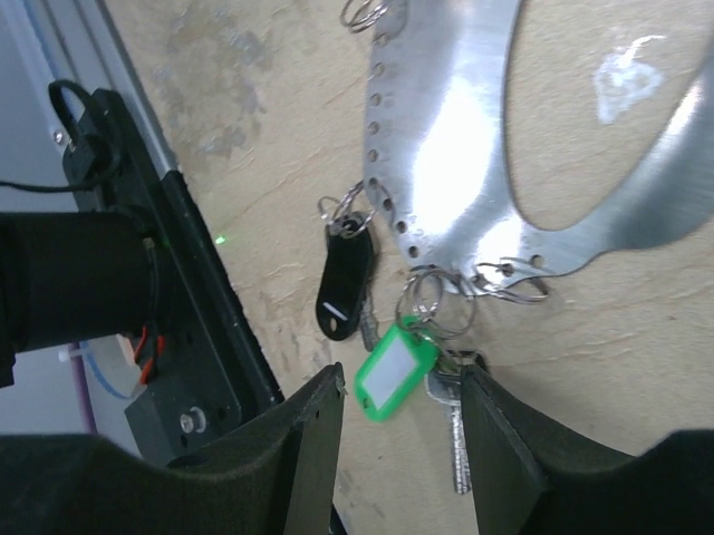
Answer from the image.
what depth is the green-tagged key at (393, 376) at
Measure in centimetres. 17.5 cm or so.
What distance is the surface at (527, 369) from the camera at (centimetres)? I'd say 14.6 cm.
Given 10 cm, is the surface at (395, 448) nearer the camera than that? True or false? False.
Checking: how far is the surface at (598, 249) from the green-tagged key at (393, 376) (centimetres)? 8.4 cm
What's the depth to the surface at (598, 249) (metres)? The camera is 0.128 m from the surface at (598, 249).
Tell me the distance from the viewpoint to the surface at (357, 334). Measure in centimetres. Roughly 19.1 cm from the viewpoint.
